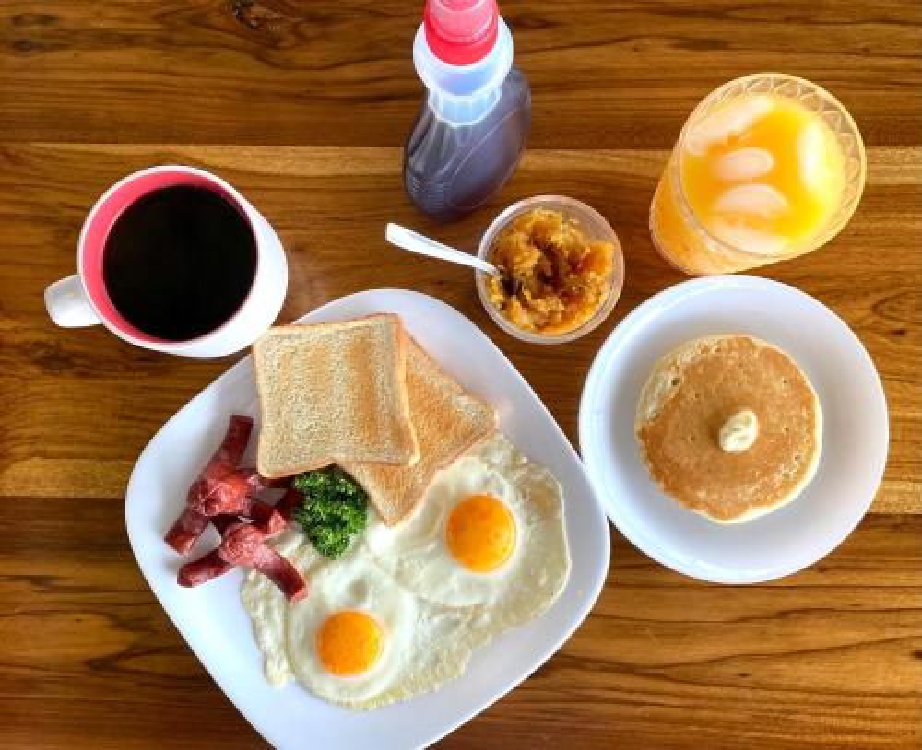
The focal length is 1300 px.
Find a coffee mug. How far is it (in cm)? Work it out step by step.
Pixel: (174, 266)
Endpoints: (45, 290), (286, 268)
Apparent span = √((286 - 45)² + (290 - 268)²) = 242 px
Physical span ≈ 11.9 cm
Distance = focal length · physical span / apparent span = 1300 · 11.9 / 242 = 63.9 cm
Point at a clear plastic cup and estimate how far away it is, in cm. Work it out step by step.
Pixel: (688, 225)
Endpoints: (662, 255), (843, 105)
Apparent span = √((843 - 662)² + (255 - 105)²) = 235 px
Physical span ≈ 11.8 cm
Distance = focal length · physical span / apparent span = 1300 · 11.8 / 235 = 65.3 cm
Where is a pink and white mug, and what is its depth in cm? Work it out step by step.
Pixel: (98, 295)
Endpoints: (45, 290), (286, 279)
Apparent span = √((286 - 45)² + (290 - 279)²) = 241 px
Physical span ≈ 11.7 cm
Distance = focal length · physical span / apparent span = 1300 · 11.7 / 241 = 63.1 cm
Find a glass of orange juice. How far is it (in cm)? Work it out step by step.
Pixel: (758, 175)
Endpoints: (661, 251), (845, 109)
Apparent span = √((845 - 661)² + (251 - 109)²) = 232 px
Physical span ≈ 11.6 cm
Distance = focal length · physical span / apparent span = 1300 · 11.6 / 232 = 65.0 cm
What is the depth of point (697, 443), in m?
0.68
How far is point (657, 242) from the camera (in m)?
0.70
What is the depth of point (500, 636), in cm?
68.7
